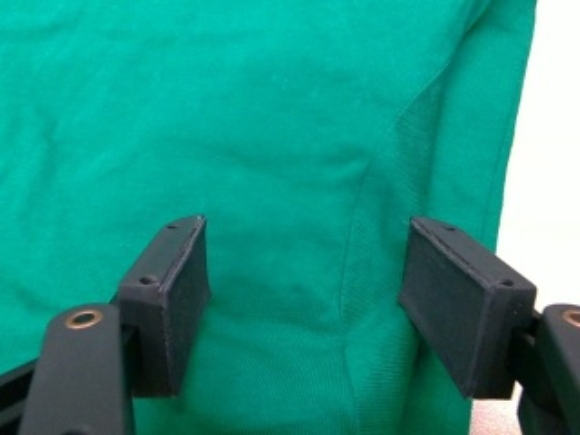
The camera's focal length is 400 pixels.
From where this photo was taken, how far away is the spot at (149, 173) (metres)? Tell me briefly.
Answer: From where the picture was taken, the spot at (149, 173) is about 0.11 metres away.
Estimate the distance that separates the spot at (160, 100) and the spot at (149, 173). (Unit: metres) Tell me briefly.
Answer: Taking depth into account, the spot at (160, 100) and the spot at (149, 173) are 0.03 metres apart.
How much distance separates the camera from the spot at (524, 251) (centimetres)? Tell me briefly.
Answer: In this image, the depth of the spot at (524, 251) is roughly 12 centimetres.
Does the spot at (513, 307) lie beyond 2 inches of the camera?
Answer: yes
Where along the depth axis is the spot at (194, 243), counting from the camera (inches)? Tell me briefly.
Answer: From where the picture was taken, the spot at (194, 243) is about 3 inches away.
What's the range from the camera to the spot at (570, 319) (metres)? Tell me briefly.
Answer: The estimated depth of the spot at (570, 319) from the camera is 0.06 metres.
